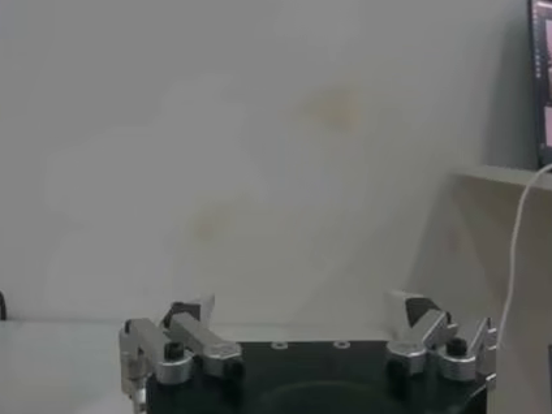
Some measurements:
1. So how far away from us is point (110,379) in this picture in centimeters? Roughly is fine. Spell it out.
forty-five centimetres
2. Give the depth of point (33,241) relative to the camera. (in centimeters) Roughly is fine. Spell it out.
fifty-four centimetres
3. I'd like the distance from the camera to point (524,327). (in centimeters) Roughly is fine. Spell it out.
seventy-two centimetres
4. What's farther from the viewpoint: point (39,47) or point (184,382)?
point (39,47)
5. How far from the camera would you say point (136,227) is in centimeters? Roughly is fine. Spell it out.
fifty-six centimetres
